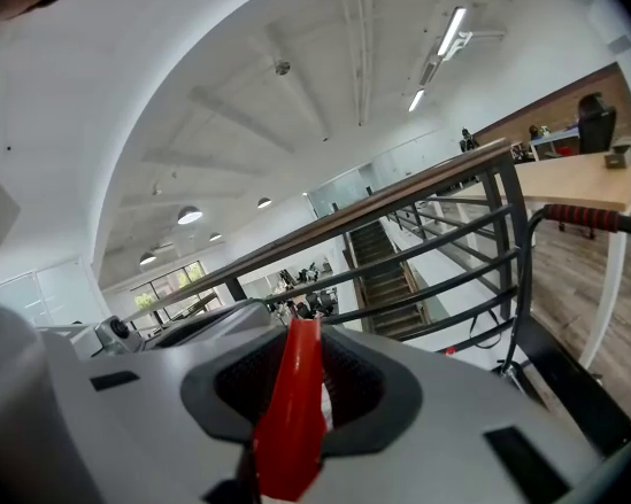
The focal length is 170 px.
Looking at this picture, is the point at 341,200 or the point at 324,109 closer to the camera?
the point at 324,109

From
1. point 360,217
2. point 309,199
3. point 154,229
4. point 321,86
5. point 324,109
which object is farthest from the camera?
point 309,199

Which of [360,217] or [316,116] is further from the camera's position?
[316,116]

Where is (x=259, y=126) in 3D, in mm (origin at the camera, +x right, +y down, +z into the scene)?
(-1382, -3170, 3658)

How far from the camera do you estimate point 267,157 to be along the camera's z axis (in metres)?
5.395

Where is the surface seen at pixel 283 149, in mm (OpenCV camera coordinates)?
(-1062, -3500, 5336)

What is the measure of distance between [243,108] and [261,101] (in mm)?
420

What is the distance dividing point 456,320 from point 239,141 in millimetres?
5230

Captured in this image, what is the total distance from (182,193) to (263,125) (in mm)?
3310

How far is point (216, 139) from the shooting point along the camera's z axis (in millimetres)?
3309

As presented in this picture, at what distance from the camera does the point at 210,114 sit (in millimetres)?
2513

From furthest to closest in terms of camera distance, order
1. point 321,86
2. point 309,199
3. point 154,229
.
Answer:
1. point 309,199
2. point 154,229
3. point 321,86

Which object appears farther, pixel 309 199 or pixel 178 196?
pixel 309 199

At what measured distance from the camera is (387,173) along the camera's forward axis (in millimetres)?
5687

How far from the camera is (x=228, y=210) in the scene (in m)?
7.497

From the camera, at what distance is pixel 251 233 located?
26.142ft

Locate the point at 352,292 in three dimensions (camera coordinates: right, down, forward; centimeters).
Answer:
(88.0, 96.1, 409.9)

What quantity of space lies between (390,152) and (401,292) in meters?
4.697

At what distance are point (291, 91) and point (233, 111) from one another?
1283 millimetres

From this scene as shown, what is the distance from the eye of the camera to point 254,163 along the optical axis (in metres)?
5.330

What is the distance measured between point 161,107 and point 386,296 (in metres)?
6.562

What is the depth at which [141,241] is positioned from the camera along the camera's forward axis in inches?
175.53

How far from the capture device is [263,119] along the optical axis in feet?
11.446
